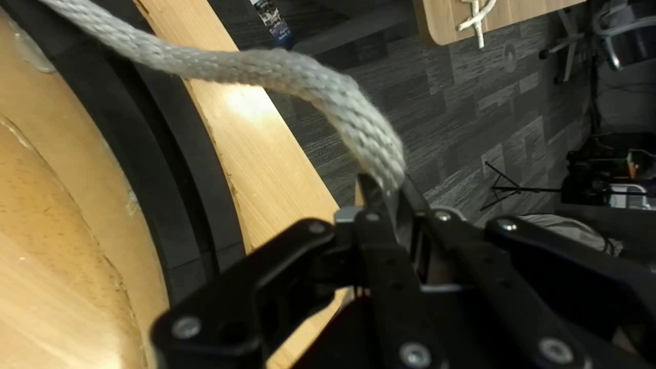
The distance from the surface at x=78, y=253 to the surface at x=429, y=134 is 191.7cm.
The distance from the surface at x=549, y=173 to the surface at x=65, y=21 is 355.9cm.
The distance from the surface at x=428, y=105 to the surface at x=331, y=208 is 169.0cm.
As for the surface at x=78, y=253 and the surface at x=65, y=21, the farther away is the surface at x=78, y=253.
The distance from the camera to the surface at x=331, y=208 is 48.0cm.
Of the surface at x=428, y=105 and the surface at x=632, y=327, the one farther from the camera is the surface at x=428, y=105.
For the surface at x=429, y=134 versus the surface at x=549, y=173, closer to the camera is the surface at x=429, y=134.
